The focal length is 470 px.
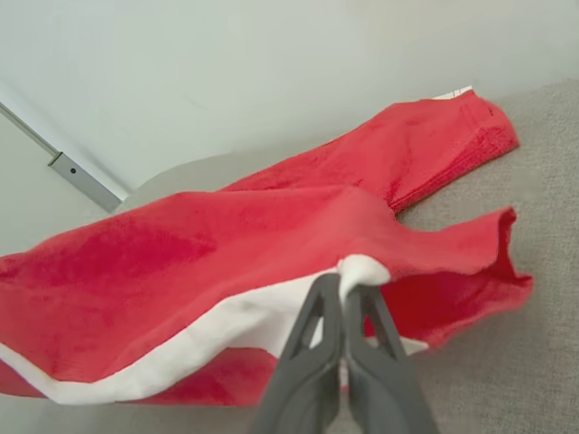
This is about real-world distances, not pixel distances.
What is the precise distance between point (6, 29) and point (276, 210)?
0.838 meters

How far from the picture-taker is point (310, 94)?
0.631m

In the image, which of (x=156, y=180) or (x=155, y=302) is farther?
(x=156, y=180)

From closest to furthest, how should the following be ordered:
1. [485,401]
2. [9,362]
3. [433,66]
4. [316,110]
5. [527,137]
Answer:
1. [485,401]
2. [9,362]
3. [527,137]
4. [433,66]
5. [316,110]

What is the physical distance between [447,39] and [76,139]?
0.865m

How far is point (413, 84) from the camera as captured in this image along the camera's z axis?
1.748 ft

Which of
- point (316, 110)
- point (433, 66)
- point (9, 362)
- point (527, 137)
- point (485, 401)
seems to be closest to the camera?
point (485, 401)

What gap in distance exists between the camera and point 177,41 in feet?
2.238

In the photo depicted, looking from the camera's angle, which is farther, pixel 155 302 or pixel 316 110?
pixel 316 110

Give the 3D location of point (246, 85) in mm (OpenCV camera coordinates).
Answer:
(-60, -184, 680)

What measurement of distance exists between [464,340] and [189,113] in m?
0.690

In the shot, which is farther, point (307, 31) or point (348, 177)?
point (307, 31)

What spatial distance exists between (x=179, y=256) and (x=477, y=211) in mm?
171

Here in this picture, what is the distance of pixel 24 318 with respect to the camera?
25.9 centimetres

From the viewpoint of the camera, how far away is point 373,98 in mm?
579

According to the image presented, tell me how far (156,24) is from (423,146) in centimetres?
50.4

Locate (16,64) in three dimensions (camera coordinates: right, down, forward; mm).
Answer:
(-507, -285, 951)

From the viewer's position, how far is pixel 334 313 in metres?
0.091

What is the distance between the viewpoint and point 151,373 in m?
0.186

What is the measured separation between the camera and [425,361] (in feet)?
0.683

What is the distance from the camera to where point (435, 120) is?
315 mm

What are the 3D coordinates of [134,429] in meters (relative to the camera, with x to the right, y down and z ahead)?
(-0.099, 0.138, 0.310)

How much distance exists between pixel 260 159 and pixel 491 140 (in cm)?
26.4
